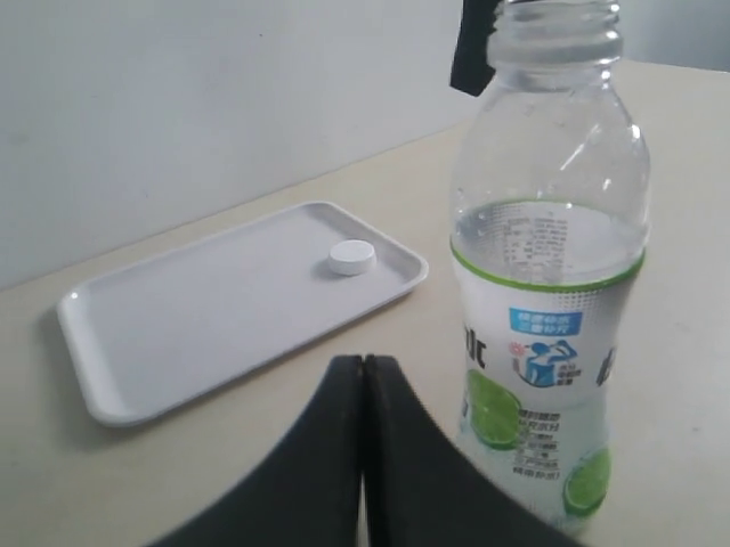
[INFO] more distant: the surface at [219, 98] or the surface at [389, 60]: The surface at [389, 60].
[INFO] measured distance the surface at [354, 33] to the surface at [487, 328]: 479mm.
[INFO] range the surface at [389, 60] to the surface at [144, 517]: 522mm.
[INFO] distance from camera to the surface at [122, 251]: 548mm.
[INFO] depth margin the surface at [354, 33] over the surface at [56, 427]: 259mm.
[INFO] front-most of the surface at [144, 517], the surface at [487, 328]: The surface at [487, 328].
